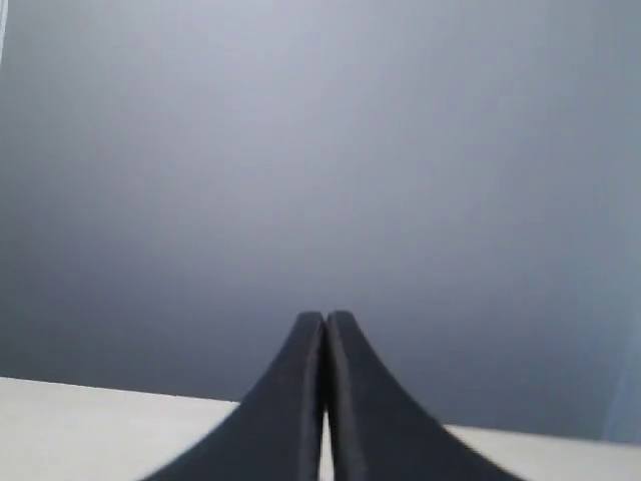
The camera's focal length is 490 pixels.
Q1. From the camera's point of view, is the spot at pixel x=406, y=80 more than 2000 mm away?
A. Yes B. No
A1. B.

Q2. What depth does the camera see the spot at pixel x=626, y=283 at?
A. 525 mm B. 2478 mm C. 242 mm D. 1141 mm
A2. D.

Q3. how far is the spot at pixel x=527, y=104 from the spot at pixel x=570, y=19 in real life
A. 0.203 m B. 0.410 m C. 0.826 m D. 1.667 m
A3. A.

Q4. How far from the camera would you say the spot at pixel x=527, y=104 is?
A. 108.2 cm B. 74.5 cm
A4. A.

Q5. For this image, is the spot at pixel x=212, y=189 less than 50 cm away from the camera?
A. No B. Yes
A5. A.

